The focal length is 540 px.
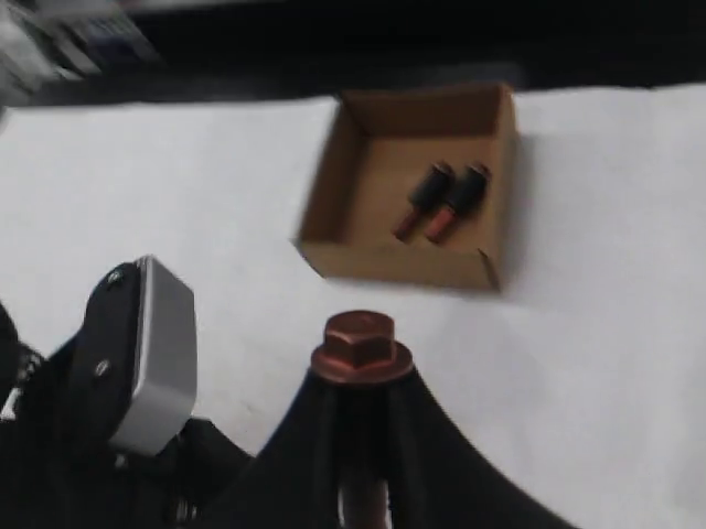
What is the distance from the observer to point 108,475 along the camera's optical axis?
0.203 m

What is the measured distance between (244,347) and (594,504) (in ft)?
1.281

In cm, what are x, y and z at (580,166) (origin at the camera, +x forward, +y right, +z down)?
(53.5, 21.8, -7.3)

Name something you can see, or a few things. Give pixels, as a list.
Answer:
- cardboard box (396, 265)

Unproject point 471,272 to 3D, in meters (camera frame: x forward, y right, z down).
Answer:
(0.479, 0.100, 0.028)

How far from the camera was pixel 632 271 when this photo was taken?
434mm

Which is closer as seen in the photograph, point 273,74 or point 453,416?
point 453,416

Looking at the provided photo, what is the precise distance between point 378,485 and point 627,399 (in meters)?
0.330

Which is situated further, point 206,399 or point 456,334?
point 206,399

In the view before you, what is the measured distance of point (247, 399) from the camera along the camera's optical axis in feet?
1.836

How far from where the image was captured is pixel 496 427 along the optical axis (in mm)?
410

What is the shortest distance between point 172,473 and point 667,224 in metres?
0.415

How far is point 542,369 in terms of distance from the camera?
42.1 centimetres

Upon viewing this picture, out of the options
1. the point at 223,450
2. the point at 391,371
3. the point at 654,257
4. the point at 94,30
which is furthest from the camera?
the point at 94,30

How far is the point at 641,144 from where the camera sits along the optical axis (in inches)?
20.21

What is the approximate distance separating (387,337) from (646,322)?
36.6 centimetres

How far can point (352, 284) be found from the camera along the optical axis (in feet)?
1.950

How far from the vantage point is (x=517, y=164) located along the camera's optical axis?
581mm
